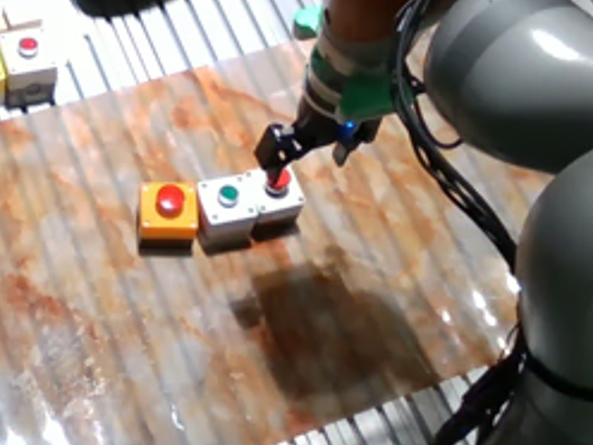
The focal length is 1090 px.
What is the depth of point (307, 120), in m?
1.221
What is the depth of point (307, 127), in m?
1.232
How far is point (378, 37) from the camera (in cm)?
104.2
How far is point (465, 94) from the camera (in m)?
0.859
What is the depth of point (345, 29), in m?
1.058
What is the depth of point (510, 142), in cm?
85.0
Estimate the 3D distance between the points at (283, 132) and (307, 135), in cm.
3.0
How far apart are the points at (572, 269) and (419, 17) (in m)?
0.380
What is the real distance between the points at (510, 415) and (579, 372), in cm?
14.1
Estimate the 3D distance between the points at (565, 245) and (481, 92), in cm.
17.8
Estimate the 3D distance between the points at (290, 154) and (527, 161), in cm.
43.4
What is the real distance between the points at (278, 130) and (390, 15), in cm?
25.0
